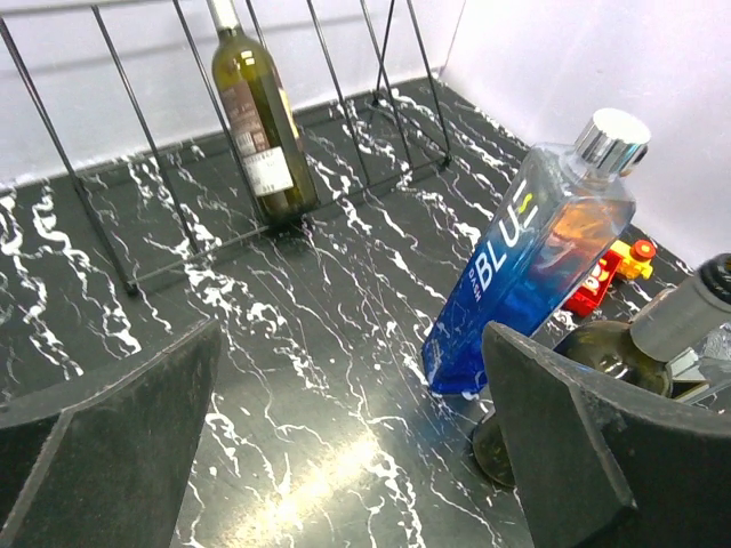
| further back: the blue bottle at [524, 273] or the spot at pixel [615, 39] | spot at pixel [615, 39] |
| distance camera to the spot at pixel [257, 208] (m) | 0.554 |
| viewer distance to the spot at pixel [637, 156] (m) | 0.257 |
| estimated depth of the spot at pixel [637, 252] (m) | 0.578 |
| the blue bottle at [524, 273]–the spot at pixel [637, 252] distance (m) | 0.364 |
